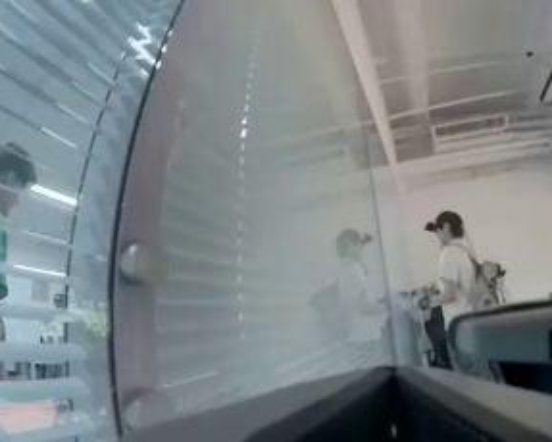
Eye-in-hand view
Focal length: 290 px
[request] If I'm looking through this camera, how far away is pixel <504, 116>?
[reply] 2.622 m.
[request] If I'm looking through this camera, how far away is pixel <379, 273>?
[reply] 1.081 m.
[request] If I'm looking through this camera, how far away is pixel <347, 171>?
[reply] 0.922 m.
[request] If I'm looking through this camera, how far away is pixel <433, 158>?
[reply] 3.008 m.
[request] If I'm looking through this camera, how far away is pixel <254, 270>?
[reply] 0.377 m.
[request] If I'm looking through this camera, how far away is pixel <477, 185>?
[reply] 2.903 m.
